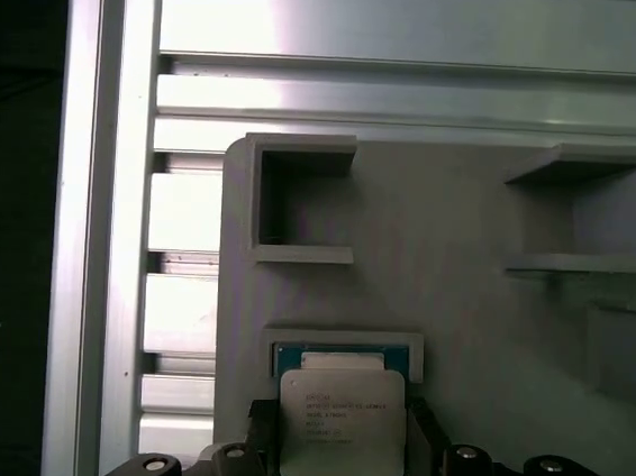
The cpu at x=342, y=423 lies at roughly 15cm from the camera.
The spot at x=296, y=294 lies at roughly 17cm from the camera.
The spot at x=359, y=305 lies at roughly 17cm from the camera.
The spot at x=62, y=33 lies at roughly 101cm from the camera.
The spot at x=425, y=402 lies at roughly 15cm from the camera.
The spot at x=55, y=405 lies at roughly 17cm from the camera.
